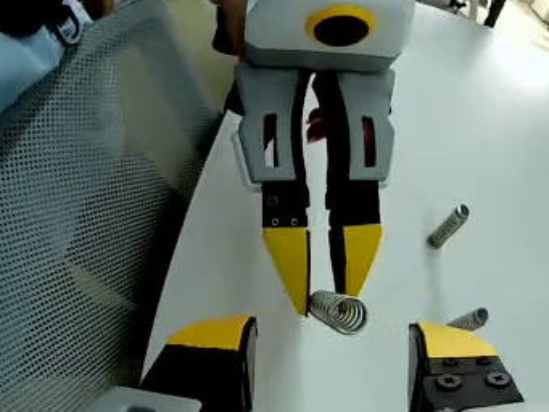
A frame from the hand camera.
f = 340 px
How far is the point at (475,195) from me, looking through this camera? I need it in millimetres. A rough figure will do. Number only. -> 333
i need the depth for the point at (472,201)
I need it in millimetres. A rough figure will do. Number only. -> 329
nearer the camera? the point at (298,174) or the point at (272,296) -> point at (298,174)
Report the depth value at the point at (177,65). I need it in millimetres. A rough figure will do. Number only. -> 309
